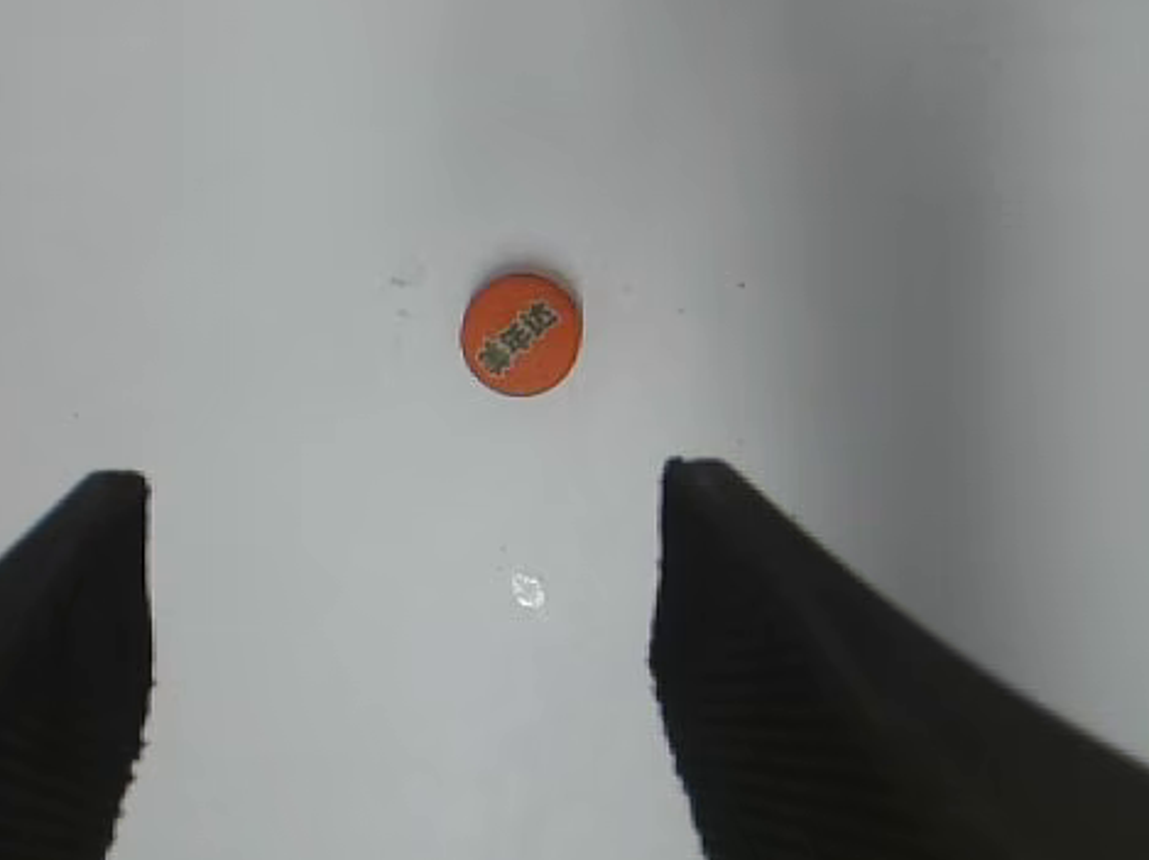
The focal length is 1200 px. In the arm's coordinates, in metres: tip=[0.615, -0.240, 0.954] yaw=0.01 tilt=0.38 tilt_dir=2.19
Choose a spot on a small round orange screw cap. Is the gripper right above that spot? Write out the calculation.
Small round orange screw cap: at (523, 329)
Spot straight below the gripper: (545, 335)
Offset right in the image: about -0.005 m
Offset up in the image: about 0.001 m
Image right, in the arm's axes = (cos(yaw), sin(yaw)) = (cos(0.01), sin(0.01)) = (1.000, 0.010)
Image up, in the arm's axes = (-sin(yaw), cos(yaw)) = (-0.010, 1.000)
Move = offset right * image right + offset up * image up = -0.005 * (1.000, 0.010) + 0.001 * (-0.010, 1.000) = (-0.005, 0.001) m
Goal = tip + move = (0.615, -0.240) + (-0.005, 0.001) = (0.610, -0.239) m
Distance to move = sqrt((-0.005)^2 + 0.001^2) = 0.005 m
Lined up (within 0.02 m)? 0.005 < 0.02, so yes
